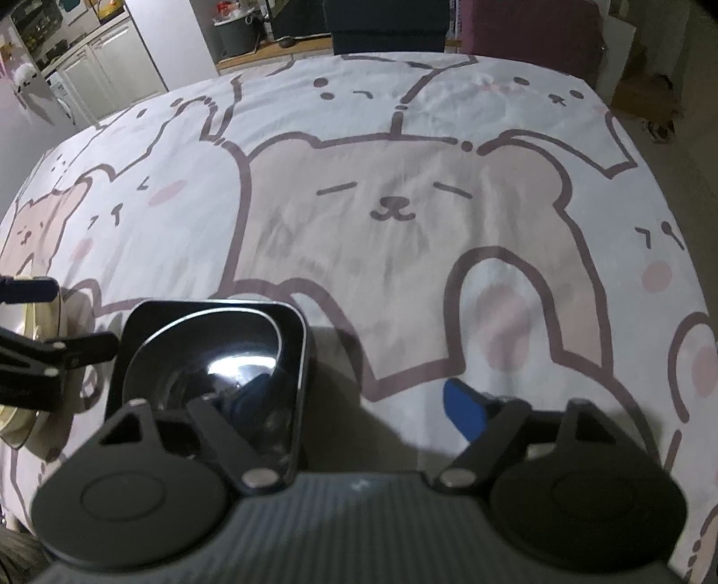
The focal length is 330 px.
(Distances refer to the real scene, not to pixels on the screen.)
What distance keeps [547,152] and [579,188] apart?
0.05 meters

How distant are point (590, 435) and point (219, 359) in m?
0.19

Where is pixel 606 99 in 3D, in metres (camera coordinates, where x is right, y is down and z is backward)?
(1.642, -1.368, -1.431)

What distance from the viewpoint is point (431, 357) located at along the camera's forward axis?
207 mm

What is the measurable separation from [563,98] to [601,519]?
482 millimetres

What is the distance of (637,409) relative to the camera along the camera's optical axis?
17.0cm

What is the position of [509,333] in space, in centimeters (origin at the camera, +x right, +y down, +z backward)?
(10.0, 1.9, -20.7)

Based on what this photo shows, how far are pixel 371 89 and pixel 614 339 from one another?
1.205 feet

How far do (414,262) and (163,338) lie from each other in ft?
0.58

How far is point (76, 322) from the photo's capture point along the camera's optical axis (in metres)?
0.25

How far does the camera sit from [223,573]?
1.28 inches

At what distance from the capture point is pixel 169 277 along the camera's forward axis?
0.26 metres

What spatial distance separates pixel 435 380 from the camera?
20.0cm

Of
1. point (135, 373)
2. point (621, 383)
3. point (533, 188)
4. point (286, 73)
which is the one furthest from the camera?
point (286, 73)

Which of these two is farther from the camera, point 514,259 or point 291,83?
point 291,83

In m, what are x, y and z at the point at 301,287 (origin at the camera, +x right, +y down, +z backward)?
(-0.042, -0.013, -0.239)

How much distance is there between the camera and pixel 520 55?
1.20 meters

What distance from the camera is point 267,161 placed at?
30.4 centimetres

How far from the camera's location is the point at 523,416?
78 mm

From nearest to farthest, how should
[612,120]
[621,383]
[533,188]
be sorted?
[621,383] → [533,188] → [612,120]

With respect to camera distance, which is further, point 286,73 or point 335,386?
point 286,73

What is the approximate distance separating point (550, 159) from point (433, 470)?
29.9 cm

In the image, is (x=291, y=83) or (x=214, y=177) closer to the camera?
(x=214, y=177)
